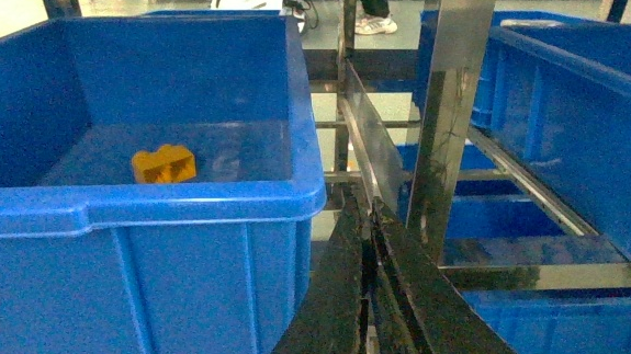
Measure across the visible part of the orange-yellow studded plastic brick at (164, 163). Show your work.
Real size ≈ 7.4 cm
Edges: (132, 163), (196, 163)
Size in pixels = 196 − 132 = 64 px
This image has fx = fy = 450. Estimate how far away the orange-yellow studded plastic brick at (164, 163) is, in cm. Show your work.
Distance from the camera = focal length × real size ÷ size in pixels = 450 × 7.4 ÷ 64 = 52.0 cm
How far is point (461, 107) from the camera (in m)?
0.342
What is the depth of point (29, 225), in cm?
20.6
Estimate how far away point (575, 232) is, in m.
0.505
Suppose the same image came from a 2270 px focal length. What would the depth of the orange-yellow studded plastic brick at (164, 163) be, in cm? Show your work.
Distance from the camera = focal length × real size ÷ size in pixels = 2270 × 7.4 ÷ 64 = 262.5 cm
